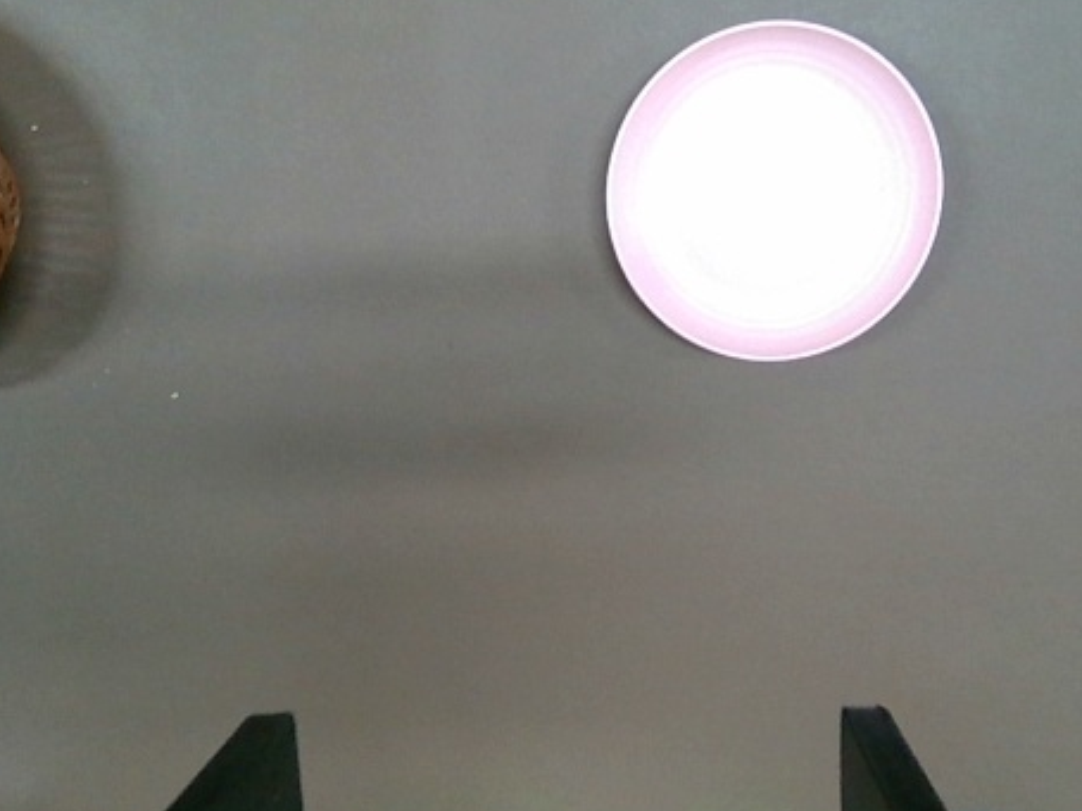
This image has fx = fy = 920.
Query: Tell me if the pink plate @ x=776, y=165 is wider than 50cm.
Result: No.
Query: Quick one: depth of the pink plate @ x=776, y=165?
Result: About 55.4cm.
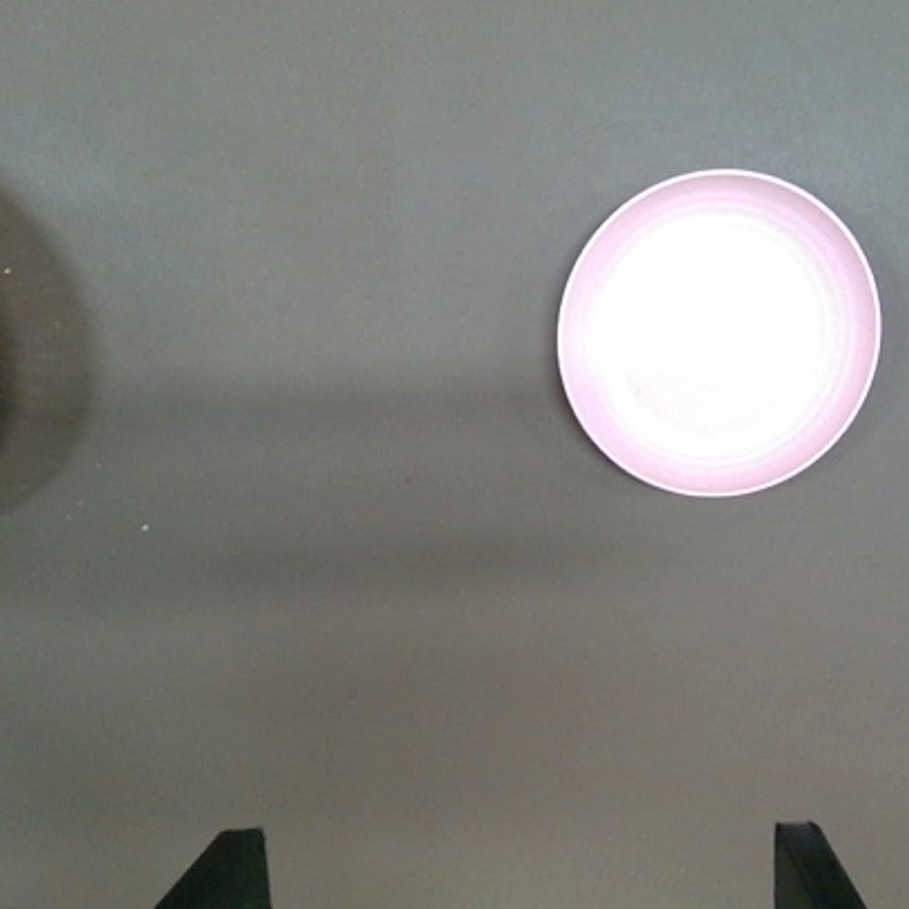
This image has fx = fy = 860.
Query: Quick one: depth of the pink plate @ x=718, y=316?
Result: About 54.1cm.
